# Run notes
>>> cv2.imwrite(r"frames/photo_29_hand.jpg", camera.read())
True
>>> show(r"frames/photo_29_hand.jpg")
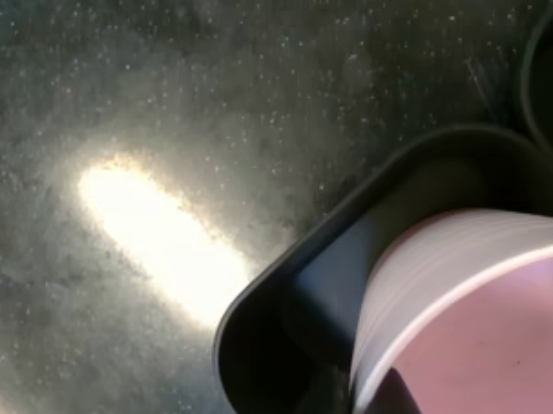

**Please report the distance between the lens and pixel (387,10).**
156 mm.

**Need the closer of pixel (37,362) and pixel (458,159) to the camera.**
Pixel (458,159).

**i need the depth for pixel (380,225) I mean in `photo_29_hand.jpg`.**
162 mm.

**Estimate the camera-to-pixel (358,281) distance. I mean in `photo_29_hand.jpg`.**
165 mm.

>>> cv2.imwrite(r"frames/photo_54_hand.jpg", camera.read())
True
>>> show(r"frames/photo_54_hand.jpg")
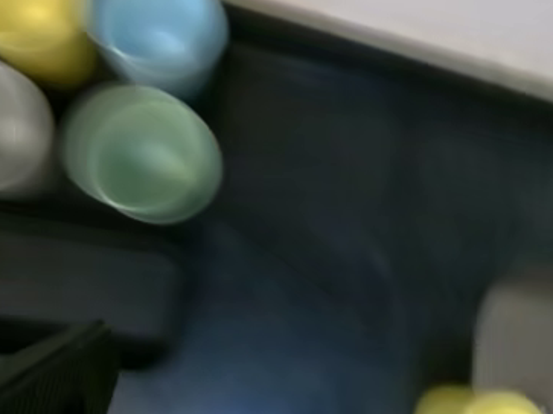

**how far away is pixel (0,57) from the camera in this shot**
310 mm.

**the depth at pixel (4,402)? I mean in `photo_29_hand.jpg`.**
190 mm.

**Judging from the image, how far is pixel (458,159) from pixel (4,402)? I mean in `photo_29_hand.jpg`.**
156 mm.

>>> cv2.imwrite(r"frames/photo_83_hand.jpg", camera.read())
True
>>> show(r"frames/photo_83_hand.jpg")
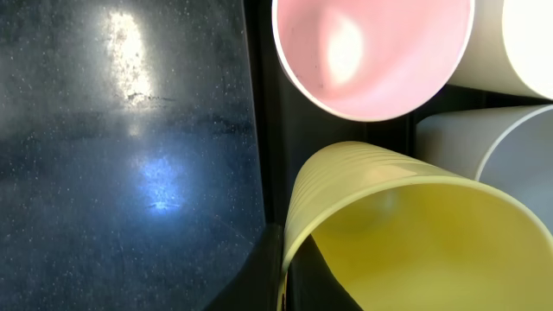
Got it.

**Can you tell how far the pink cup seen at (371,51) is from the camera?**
173 mm.

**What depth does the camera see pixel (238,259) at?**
214 mm.

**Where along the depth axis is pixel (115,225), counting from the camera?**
199 mm.

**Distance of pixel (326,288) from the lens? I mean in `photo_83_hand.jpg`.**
61 mm.

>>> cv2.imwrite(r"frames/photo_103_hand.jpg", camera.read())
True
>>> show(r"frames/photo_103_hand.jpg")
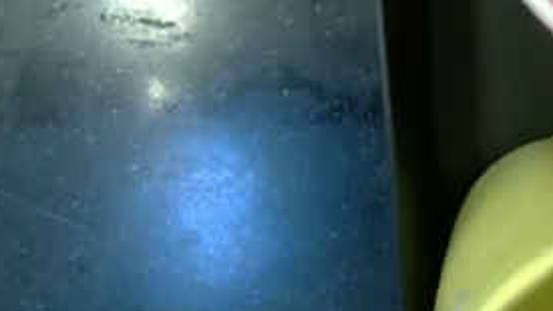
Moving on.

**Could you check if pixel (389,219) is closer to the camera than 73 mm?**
No.

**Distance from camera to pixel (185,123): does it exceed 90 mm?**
Yes.

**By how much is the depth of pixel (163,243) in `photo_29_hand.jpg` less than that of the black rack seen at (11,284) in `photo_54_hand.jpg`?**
179 mm.

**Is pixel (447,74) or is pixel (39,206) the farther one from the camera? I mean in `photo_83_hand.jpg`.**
Pixel (39,206).

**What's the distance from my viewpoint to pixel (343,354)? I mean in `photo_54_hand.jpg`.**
387 mm.

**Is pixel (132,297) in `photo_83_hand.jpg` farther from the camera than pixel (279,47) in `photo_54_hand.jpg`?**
No.

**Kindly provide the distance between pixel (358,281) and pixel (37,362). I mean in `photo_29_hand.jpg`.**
102 mm.

